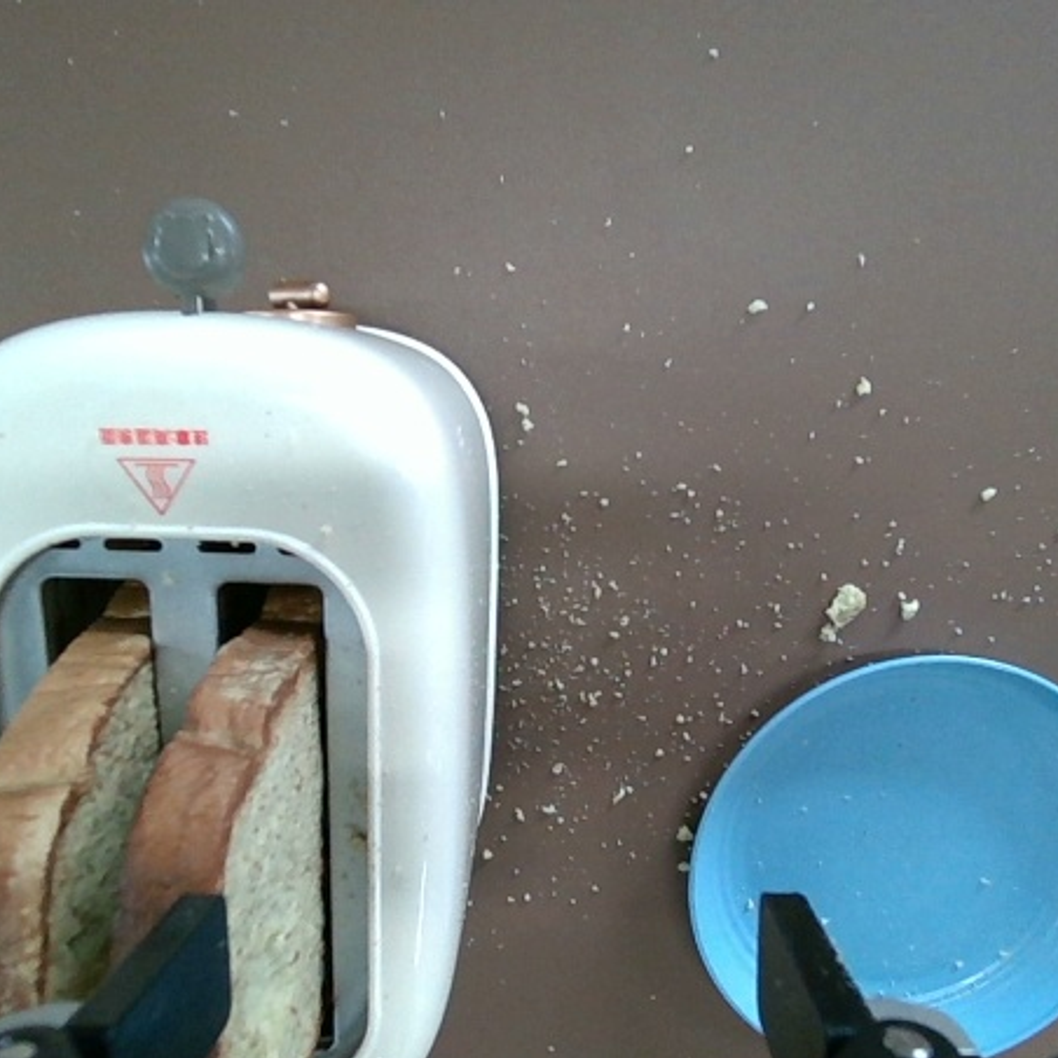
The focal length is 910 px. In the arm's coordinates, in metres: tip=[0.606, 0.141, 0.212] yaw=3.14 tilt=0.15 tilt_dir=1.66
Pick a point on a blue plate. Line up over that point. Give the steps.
Blue plate: at (949, 806)
Spot straight below the gripper: (520, 597)
Gap right in the image ≈ 0.186 m
Gap up in the image ≈ -0.099 m
Image right, in the arm's axes = (cos(yaw), sin(yaw)) = (cos(3.14), sin(3.14)) = (-1.000, 0.002)
Image up, in the arm's axes = (-sin(yaw), cos(yaw)) = (-0.002, -1.000)
Move = gap right × image right + gap up × image up = 0.186 × (-1.000, 0.002) + (-0.099) × (-0.002, -1.000) = (-0.186, 0.099) m
Target = tip + move = (0.606, 0.141) + (-0.186, 0.099) = (0.420, 0.240) m
Length of the move = √((-0.186)² + 0.099²) = 0.211 m
Lined up to begin with (within 0.02 m)? 0.211 ≥ 0.02, so no
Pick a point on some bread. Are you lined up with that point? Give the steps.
Bread: at (22, 895)
Spot straight below the gripper: (520, 597)
Gap right in the image ≈ -0.083 m
Gap up in the image ≈ 0.009 m, after correcting for the viewing angle (in raw pixels, the point is below the landing spot)
Image right, in the arm's axes = (cos(yaw), sin(yaw)) = (cos(3.14), sin(3.14)) = (-1.000, 0.002)
Image up, in the arm's axes = (-sin(yaw), cos(yaw)) = (-0.002, -1.000)
Move = gap right × image right + gap up × image up = -0.083 × (-1.000, 0.002) + 0.009 × (-0.002, -1.000) = (0.083, -0.009) m
Target = tip + move = (0.606, 0.141) + (0.083, -0.009) = (0.689, 0.132) m
Length of the move = √(0.083² + (-0.009)²) = 0.083 m
Lined up (within 0.02 m)? 0.083 ≥ 0.02, so no
